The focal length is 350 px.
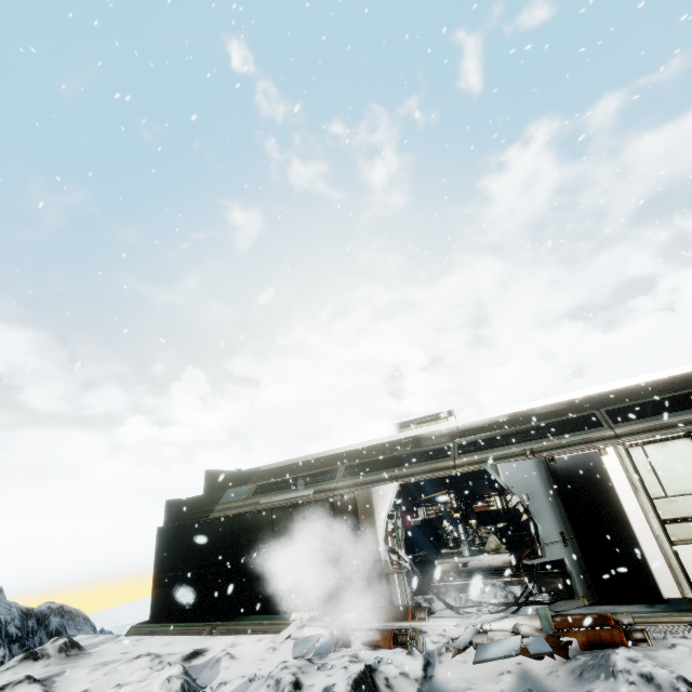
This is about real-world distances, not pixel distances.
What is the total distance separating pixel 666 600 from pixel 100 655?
42.9ft

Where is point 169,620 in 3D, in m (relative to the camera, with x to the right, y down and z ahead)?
(-5.50, 8.53, 10.77)

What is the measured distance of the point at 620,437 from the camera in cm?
756

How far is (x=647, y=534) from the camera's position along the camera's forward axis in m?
6.70

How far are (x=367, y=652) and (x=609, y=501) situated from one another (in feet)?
18.5

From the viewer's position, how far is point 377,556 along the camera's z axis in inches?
331

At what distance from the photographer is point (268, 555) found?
1009cm

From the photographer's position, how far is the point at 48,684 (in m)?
7.54

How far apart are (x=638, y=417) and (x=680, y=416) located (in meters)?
5.08

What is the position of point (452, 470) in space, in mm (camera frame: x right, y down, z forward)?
(2725, 3195, 8852)

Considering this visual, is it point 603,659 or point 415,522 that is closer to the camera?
point 603,659

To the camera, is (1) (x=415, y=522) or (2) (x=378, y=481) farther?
(1) (x=415, y=522)

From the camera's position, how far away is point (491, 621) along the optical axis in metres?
6.48

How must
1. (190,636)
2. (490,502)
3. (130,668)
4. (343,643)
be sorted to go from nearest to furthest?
(343,643) < (130,668) < (190,636) < (490,502)

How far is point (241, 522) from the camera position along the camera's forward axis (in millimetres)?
10883

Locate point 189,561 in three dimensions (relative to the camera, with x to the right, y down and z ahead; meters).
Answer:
(-5.12, 7.06, 11.33)

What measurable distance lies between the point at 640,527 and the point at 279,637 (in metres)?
8.08

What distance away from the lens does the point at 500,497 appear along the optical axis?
49.5 ft

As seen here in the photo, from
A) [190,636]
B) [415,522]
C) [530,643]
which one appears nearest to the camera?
[530,643]

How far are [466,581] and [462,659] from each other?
249 inches

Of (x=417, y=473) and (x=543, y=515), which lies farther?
(x=417, y=473)

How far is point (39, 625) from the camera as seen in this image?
11.3m

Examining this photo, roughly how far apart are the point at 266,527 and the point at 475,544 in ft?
32.1
